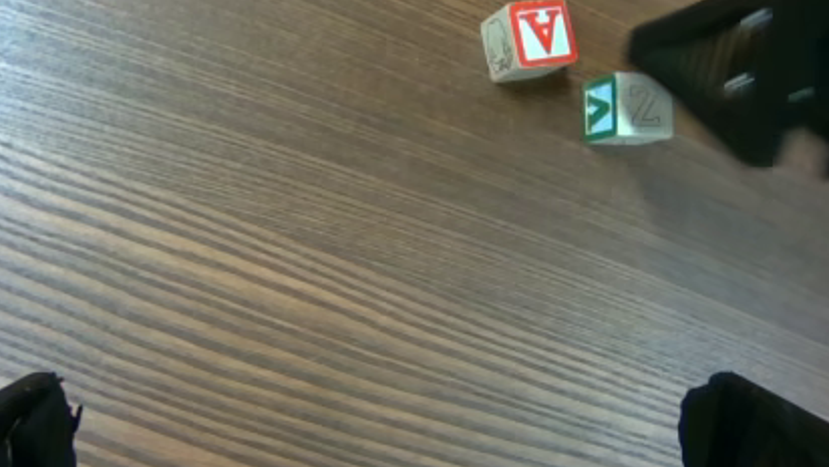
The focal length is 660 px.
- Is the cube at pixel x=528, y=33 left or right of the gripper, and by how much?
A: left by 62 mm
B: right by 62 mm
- B
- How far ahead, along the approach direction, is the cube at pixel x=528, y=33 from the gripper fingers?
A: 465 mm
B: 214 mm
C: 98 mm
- B
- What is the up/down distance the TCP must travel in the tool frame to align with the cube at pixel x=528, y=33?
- Up by 3 mm.
